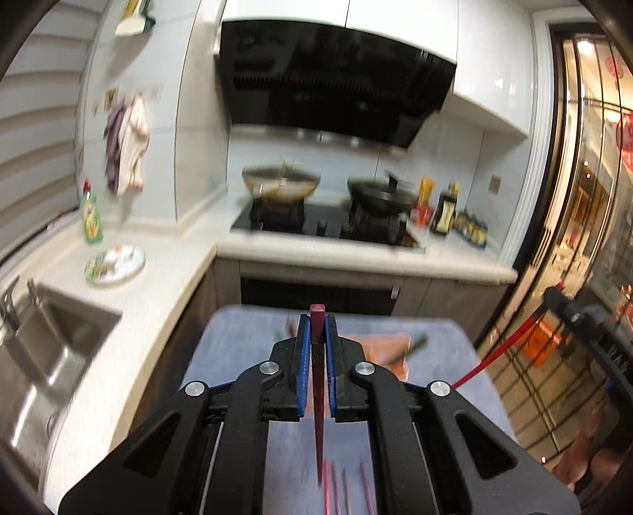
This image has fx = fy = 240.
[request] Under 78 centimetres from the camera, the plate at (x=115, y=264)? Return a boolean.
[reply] True
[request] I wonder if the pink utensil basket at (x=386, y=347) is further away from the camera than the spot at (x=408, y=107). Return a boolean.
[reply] False
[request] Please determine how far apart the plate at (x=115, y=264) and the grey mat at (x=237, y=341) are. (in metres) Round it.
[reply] 0.43 metres
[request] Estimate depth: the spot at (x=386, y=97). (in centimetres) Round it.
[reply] 82 centimetres
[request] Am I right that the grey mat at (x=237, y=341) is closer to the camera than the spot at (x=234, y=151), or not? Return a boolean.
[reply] True
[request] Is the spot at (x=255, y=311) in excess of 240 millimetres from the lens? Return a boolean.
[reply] True
